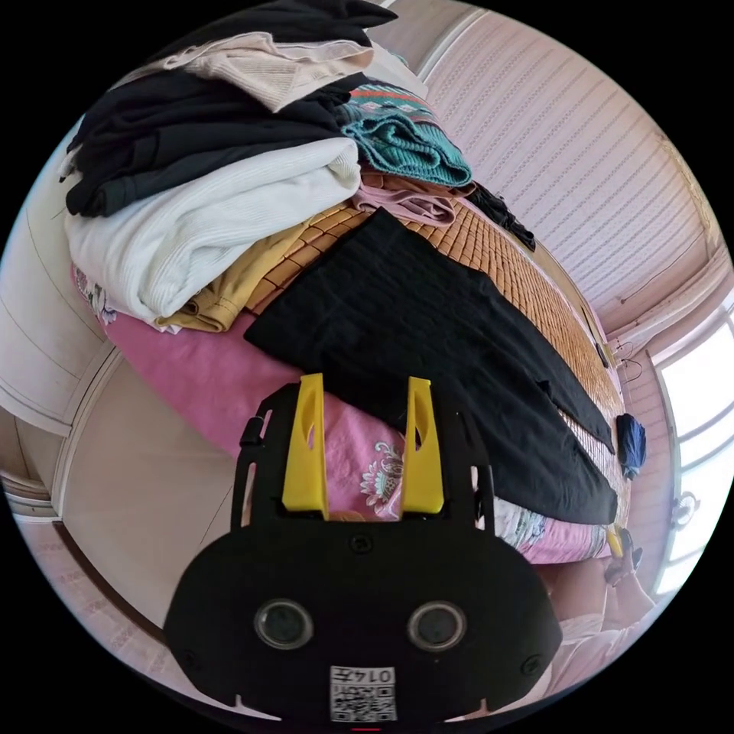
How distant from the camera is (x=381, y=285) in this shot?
26.3cm

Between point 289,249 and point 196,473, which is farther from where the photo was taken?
point 196,473

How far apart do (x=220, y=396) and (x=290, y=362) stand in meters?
0.074

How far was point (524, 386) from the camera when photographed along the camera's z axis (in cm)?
28.6

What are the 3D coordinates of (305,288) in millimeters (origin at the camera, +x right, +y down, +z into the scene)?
(-71, -95, 223)

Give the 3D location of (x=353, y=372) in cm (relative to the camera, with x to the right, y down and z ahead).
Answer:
(-1.5, -0.2, 20.7)

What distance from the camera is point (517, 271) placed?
561mm

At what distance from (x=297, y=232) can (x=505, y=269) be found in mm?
565

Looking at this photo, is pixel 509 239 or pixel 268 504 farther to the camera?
pixel 509 239

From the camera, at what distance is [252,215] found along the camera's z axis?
0.390 feet

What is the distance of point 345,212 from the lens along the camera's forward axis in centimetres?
32.6

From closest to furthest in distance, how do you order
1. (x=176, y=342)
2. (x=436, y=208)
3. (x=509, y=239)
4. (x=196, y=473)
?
1. (x=176, y=342)
2. (x=436, y=208)
3. (x=196, y=473)
4. (x=509, y=239)

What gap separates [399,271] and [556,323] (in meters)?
0.663

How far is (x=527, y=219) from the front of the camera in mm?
1298

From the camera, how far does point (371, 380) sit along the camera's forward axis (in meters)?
0.211

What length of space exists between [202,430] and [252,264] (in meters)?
0.178

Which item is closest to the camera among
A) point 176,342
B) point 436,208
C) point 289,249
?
point 176,342

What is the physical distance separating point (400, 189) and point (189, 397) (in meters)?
0.524

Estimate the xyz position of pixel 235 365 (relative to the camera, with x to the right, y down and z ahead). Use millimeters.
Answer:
(-125, -9, 179)

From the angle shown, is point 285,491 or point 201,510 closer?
point 285,491

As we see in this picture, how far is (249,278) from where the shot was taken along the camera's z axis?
19.2 centimetres

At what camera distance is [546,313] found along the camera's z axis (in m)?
0.542

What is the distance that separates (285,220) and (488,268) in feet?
1.641
